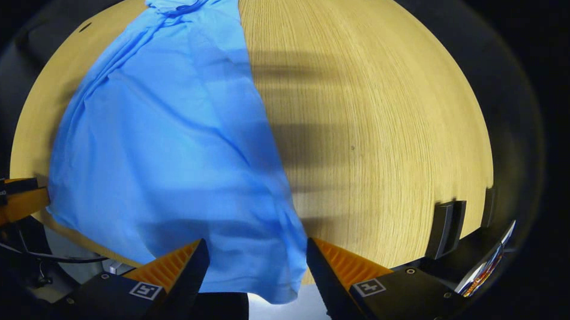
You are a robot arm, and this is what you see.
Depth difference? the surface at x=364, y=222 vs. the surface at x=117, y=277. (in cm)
10.0
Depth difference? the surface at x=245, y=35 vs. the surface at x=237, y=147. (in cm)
3.5
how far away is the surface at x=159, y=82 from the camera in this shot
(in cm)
14.3
